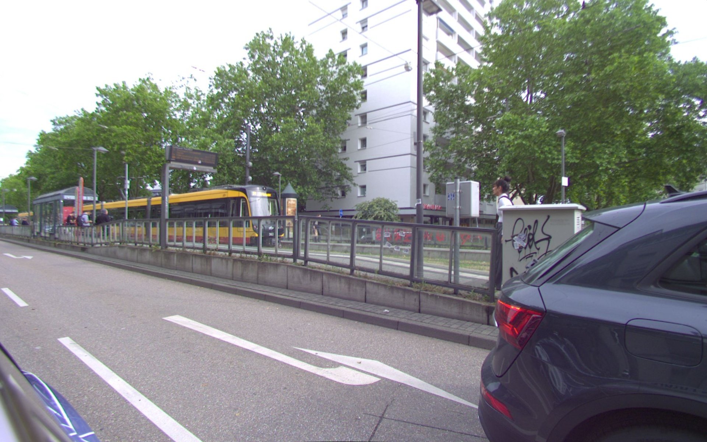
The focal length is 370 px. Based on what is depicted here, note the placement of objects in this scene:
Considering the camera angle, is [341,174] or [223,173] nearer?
[223,173]

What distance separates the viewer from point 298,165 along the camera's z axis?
3652 cm

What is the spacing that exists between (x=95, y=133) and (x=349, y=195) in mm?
29845

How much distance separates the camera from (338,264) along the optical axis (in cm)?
653

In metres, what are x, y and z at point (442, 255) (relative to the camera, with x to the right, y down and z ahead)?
(3.75, 1.37, 14.52)

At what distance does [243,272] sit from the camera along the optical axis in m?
8.28

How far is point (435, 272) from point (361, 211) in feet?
95.0

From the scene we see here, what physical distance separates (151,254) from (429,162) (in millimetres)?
27680

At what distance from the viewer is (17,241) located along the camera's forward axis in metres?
29.1

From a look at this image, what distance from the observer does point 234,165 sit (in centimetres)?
3967

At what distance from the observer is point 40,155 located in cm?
5874

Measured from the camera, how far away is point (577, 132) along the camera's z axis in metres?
25.4

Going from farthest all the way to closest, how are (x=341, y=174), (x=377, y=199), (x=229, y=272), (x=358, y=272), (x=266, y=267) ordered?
1. (x=341, y=174)
2. (x=377, y=199)
3. (x=229, y=272)
4. (x=266, y=267)
5. (x=358, y=272)

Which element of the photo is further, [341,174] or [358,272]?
[341,174]

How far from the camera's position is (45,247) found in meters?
22.0

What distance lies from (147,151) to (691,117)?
4936 centimetres

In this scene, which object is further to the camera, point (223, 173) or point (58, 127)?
point (58, 127)

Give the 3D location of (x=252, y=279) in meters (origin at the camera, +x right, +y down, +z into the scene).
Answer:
(-2.10, 1.26, 8.04)

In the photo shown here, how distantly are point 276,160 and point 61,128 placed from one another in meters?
33.4

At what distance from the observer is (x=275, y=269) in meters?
7.50

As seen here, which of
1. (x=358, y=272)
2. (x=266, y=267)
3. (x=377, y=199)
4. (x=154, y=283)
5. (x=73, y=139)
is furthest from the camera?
(x=73, y=139)

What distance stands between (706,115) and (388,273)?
1478 inches

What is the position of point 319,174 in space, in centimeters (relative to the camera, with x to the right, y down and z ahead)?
(-326, -509, 4252)
